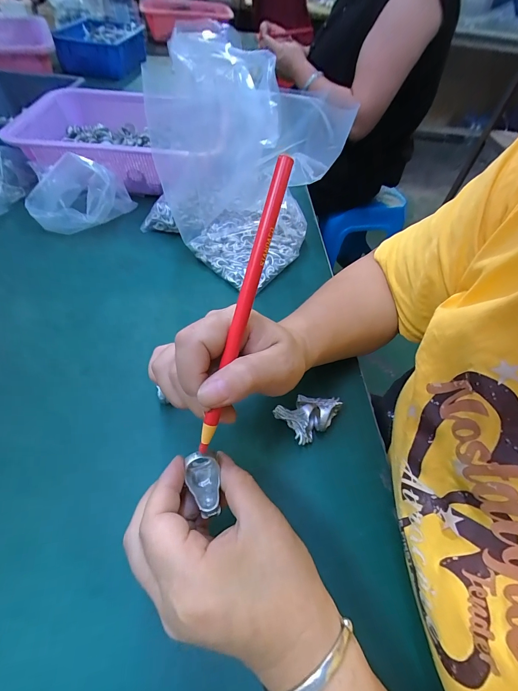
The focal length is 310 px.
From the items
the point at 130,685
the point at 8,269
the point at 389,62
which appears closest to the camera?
the point at 130,685

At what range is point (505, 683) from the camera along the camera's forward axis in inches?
5.08

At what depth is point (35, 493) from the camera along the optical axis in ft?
0.78

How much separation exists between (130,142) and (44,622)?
644mm

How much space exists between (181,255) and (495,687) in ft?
1.48

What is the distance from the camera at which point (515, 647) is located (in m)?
0.13

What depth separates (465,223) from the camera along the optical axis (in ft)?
0.72

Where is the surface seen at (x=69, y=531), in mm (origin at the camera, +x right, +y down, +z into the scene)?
(-143, 140, 230)

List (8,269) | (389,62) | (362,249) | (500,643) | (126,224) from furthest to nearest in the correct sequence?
(362,249) > (389,62) > (126,224) > (8,269) > (500,643)

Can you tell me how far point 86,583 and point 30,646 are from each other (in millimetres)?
38

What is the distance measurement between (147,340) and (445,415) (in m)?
0.28

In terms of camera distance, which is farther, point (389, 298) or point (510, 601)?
point (389, 298)

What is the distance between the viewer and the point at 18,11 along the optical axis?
118.7 centimetres

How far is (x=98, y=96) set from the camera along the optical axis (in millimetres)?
524

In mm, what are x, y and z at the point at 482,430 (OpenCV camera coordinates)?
(125, 47, 171)

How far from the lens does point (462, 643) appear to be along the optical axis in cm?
14.8

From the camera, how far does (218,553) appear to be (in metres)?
0.14

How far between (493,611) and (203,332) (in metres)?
0.19

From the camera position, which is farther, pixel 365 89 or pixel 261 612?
pixel 365 89

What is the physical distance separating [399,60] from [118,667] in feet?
3.06

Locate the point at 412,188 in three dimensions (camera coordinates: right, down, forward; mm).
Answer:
(833, -852, 1664)

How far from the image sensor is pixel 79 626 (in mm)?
199
